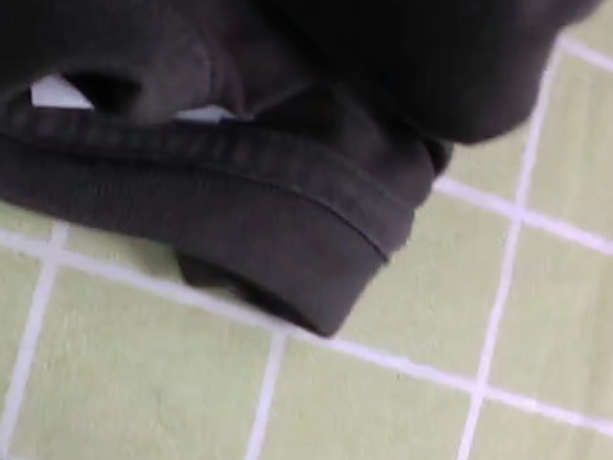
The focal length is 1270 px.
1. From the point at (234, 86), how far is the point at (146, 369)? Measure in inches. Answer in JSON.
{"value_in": 2.2}
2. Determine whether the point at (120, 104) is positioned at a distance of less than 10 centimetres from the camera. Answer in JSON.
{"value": false}
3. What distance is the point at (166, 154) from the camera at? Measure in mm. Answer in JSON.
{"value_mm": 220}
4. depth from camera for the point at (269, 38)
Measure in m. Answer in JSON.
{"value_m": 0.227}
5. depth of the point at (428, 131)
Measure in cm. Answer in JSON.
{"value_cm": 24.1}
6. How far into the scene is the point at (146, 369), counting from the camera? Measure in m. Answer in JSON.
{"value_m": 0.239}
